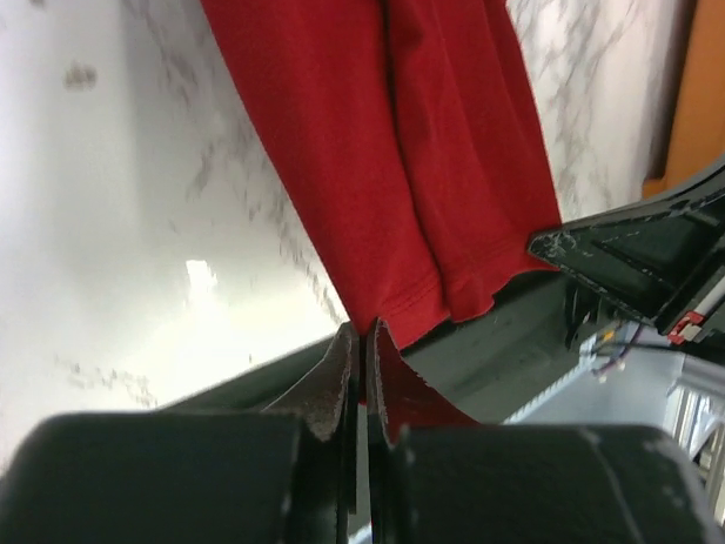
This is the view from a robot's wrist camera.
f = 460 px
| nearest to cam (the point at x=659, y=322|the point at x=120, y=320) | the point at x=120, y=320 |
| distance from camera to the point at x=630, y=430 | 1.3 inches |
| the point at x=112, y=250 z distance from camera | 7.1 inches |
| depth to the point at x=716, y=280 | 8.7 inches |
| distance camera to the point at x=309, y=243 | 9.3 inches |
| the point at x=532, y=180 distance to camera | 10.4 inches |
